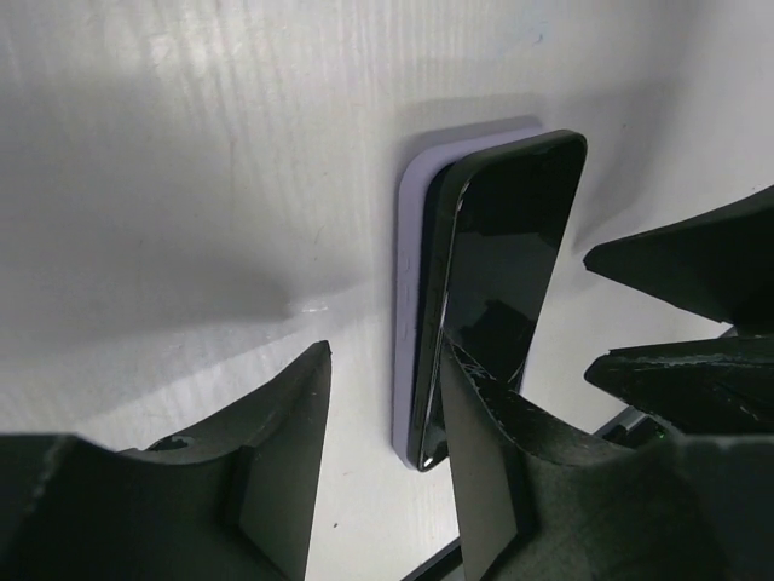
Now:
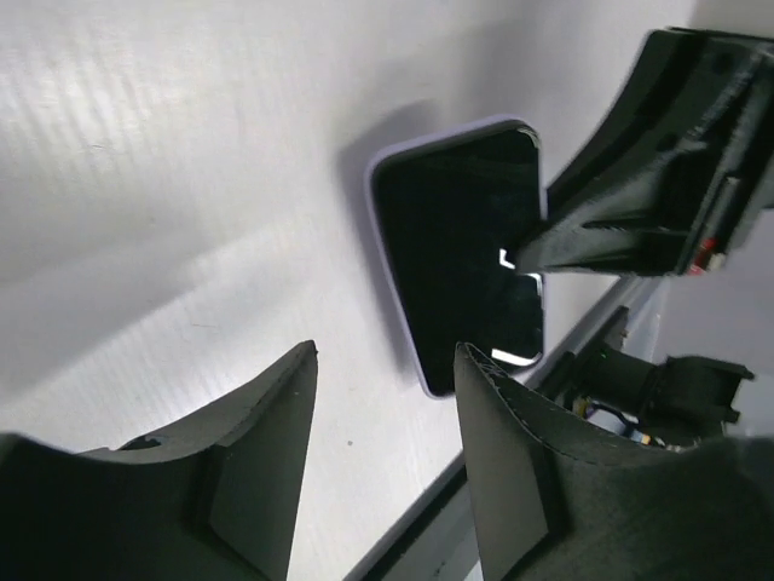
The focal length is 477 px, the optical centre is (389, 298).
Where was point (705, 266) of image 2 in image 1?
out of view
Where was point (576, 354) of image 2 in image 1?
[628, 430]
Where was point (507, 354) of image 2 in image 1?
hidden
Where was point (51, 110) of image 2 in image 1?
out of view
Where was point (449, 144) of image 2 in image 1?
moved
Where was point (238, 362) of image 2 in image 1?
hidden
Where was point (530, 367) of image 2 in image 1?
hidden
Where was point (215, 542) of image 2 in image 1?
on the gripper
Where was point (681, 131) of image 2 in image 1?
out of view
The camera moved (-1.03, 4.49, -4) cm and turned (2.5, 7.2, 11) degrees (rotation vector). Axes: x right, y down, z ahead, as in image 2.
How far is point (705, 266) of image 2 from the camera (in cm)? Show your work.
Same point in image 1: out of view, so can't triangulate
Estimated depth ≈ 22.0 cm
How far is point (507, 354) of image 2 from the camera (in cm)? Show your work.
Same point in image 1: hidden, so can't triangulate
Estimated depth ≈ 25.3 cm
